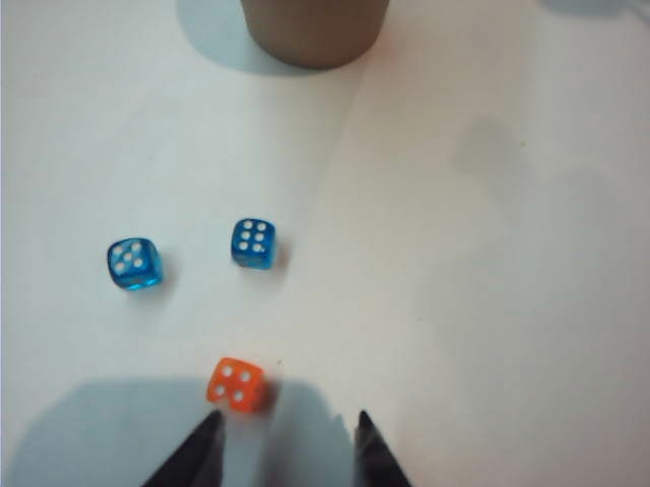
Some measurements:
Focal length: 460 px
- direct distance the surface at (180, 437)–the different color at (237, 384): 2.4 centimeters
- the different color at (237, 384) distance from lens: 11.8 centimeters
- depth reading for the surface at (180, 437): 12.4 centimeters
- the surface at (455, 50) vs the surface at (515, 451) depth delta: 5.2 centimeters
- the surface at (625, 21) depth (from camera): 19.1 centimeters
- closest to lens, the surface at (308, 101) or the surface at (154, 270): The surface at (154, 270)
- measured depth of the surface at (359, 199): 15.3 centimeters
